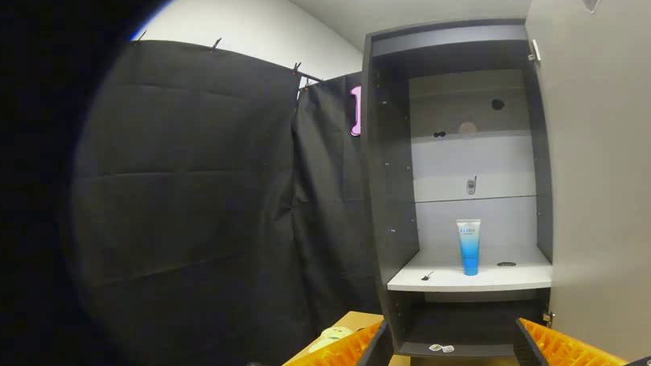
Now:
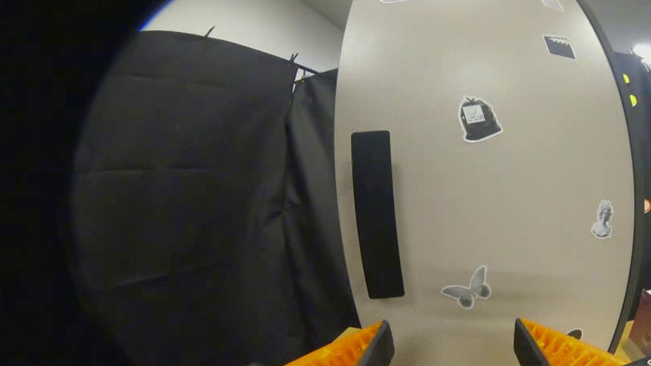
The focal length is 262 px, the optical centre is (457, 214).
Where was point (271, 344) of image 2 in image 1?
[279, 330]
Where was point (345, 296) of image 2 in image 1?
[347, 283]
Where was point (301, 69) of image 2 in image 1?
[304, 78]
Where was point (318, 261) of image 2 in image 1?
[324, 253]
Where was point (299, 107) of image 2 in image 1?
[304, 113]
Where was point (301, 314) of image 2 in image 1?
[307, 300]
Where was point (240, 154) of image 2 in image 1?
[251, 157]
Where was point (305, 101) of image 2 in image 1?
[309, 108]
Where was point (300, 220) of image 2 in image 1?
[307, 216]
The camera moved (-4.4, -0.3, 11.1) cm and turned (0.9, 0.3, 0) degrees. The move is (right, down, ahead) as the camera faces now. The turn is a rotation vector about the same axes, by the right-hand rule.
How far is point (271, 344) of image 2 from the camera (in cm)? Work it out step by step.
In image 1: (279, 330)
Lens distortion: too large to triangulate
Estimated depth ≈ 70.6 cm
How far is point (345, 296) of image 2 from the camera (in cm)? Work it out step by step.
In image 1: (347, 283)
Lens distortion: too large to triangulate
Estimated depth ≈ 90.2 cm
